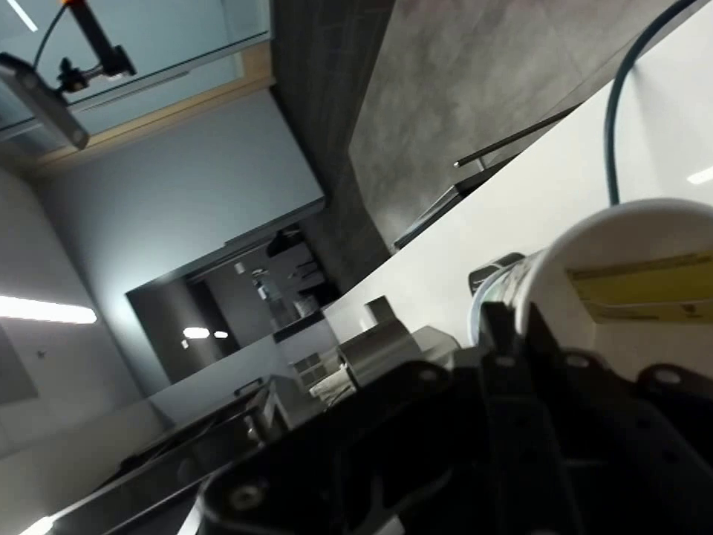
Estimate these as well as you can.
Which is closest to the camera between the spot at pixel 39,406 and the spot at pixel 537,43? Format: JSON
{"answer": "spot at pixel 537,43"}
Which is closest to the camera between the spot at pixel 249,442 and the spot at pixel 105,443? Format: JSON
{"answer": "spot at pixel 249,442"}
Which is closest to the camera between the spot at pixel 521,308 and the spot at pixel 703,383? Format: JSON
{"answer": "spot at pixel 703,383"}
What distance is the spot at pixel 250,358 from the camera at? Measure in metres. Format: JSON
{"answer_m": 4.29}
